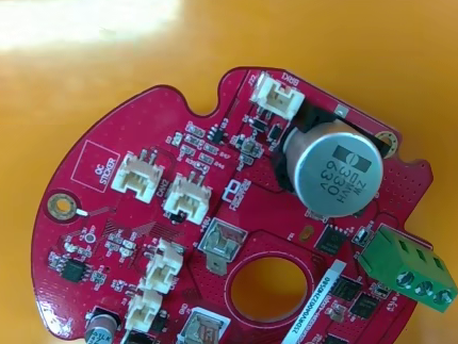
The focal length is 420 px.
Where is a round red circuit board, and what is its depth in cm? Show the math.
Position in the image: (116, 243)
Endpoints: (32, 248), (403, 225)
Size in pixels = √((403 - 32)² + (248 - 225)²) = 372 px
Physical size ≈ 9.1 cm
Depth = focal length · physical size / size in pixels = 420 · 9.1 / 372 = 10.3 cm
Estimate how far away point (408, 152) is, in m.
0.115
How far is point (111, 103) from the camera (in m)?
0.111
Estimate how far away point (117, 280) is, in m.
0.105
